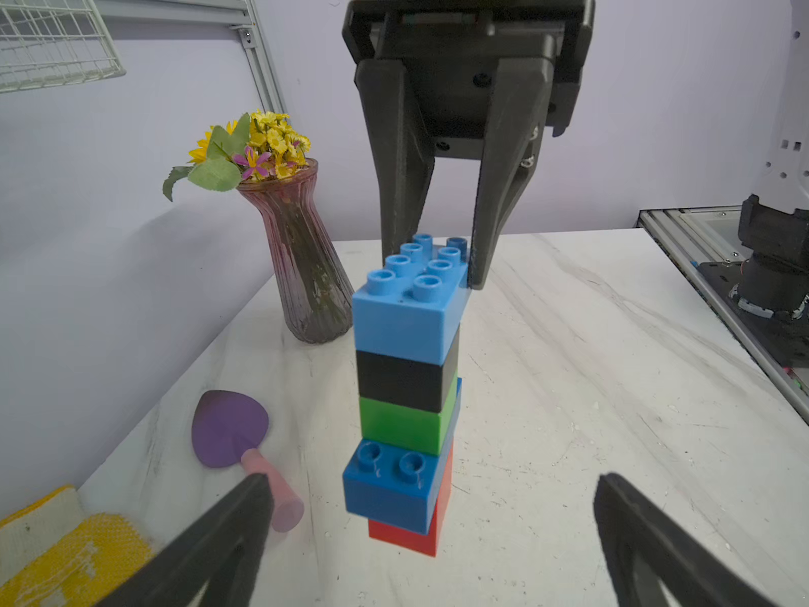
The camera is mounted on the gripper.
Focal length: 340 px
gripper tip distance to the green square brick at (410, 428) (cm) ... 3.2
